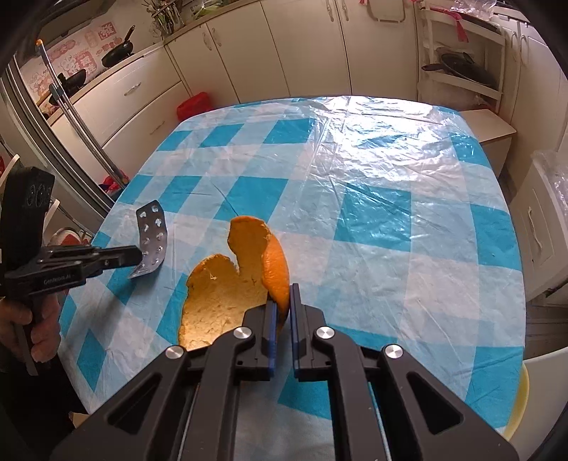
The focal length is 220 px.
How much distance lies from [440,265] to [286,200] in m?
0.13

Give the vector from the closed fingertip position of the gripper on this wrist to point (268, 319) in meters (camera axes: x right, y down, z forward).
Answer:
(-0.008, -0.002, -0.041)

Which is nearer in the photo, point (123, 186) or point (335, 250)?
point (335, 250)

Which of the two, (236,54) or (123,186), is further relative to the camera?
(236,54)

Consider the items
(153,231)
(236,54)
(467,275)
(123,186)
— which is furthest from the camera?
(236,54)

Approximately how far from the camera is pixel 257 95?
1.17m

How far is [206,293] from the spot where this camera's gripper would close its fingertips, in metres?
0.05

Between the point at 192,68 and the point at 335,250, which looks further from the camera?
the point at 192,68

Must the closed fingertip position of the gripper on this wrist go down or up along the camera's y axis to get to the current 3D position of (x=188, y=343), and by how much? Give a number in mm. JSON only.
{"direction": "down", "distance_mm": 25}

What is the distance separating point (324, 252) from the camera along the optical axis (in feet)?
0.48

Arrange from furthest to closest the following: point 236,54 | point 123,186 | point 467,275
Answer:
1. point 236,54
2. point 123,186
3. point 467,275

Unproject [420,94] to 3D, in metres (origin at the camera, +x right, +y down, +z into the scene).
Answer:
(0.678, -0.713, 0.748)

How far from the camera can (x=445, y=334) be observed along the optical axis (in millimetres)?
93

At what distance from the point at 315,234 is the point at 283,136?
0.14 meters

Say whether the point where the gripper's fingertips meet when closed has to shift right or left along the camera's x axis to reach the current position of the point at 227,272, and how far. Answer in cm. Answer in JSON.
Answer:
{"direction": "left", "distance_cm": 3.7}

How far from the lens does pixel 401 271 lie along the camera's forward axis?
125 millimetres

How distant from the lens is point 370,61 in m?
0.76

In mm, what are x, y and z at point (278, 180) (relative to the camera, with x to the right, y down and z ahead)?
(-5, -54, 199)

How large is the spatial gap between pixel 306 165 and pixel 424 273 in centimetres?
14.2

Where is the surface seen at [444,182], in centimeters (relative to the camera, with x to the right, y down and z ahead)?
(14.0, -4.8, 14.9)

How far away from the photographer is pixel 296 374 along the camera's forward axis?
2.65 inches

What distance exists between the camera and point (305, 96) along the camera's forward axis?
3.580 ft

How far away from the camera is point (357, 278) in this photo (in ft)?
0.43

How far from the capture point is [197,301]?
128 millimetres

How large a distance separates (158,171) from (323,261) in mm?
284

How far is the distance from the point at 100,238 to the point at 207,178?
0.20m
